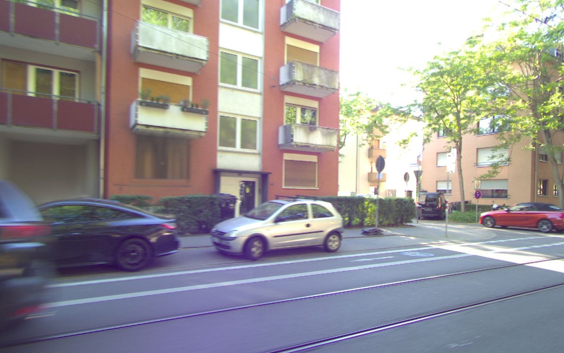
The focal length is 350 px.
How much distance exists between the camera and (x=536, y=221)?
56.4 feet

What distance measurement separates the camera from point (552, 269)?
7379mm

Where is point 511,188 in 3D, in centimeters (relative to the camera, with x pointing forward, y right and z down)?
(3075, 2003, 103)

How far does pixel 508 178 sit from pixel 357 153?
1670cm

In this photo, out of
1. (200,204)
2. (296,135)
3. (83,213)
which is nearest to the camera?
(83,213)

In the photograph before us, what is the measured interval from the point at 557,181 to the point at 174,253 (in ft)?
101

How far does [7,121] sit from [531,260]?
15.4 m

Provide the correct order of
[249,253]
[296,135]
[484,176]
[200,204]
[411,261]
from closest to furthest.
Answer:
[411,261] → [249,253] → [200,204] → [296,135] → [484,176]

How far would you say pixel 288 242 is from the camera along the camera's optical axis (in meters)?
9.36

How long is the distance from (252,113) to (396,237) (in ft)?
28.0

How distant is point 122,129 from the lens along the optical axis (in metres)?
13.8

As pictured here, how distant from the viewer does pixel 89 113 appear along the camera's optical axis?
12.6m

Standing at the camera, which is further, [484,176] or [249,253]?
[484,176]

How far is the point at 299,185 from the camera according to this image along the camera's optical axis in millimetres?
17831

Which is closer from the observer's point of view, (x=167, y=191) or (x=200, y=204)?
(x=200, y=204)

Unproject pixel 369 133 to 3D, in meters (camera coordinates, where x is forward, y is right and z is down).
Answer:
(38.30, 9.38, -4.39)

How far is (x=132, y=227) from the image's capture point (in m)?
7.36

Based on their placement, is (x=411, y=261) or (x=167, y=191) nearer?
(x=411, y=261)

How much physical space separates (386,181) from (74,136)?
38.9 metres

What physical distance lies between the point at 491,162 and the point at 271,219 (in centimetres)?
2619

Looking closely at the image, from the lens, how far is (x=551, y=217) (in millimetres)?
16341

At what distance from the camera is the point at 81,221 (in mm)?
3198

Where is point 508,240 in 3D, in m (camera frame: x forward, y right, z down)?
(12.18, 7.89, 2.15)
